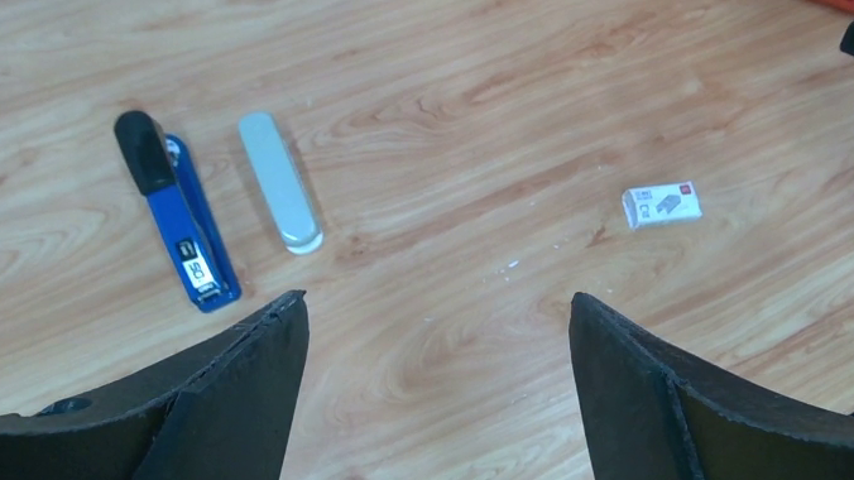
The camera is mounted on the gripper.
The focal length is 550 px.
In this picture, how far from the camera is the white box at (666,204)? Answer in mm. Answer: 436 millimeters.
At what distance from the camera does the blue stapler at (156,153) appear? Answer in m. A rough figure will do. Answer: 0.38 meters.
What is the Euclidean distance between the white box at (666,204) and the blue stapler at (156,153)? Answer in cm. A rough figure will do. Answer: 39 centimeters.
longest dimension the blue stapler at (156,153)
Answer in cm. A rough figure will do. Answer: 15 centimeters.
